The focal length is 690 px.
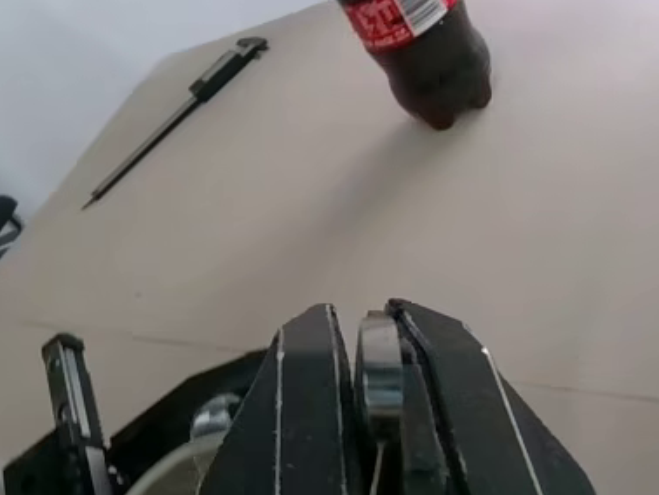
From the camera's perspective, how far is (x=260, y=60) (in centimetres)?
65.3

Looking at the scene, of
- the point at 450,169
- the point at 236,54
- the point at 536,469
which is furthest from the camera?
the point at 236,54

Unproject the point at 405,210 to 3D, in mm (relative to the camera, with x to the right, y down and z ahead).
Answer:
(42, -21, 384)

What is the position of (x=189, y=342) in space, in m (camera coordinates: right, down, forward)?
(-0.085, 0.057, 0.408)

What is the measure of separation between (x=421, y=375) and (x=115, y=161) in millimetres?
671

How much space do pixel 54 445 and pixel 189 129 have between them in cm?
45.5

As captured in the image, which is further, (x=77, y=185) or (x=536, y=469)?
(x=77, y=185)

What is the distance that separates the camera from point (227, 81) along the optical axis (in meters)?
0.663

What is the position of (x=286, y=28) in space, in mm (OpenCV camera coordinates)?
(-42, -211, 666)

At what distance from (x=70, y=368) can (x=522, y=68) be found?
306 mm

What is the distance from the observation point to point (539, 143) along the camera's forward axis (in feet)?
1.188

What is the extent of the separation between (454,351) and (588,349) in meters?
0.206

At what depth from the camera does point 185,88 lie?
0.718 metres

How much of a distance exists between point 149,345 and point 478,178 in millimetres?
225

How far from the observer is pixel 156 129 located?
27.12 inches

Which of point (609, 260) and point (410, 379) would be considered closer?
point (410, 379)

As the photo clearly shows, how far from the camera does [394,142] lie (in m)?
0.431

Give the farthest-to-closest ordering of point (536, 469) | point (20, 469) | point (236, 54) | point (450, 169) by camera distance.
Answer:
point (236, 54) > point (450, 169) > point (20, 469) > point (536, 469)

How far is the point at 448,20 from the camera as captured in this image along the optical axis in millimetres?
369

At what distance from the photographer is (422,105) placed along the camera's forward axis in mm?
400

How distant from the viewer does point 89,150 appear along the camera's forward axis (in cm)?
76.4

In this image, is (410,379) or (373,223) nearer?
(410,379)
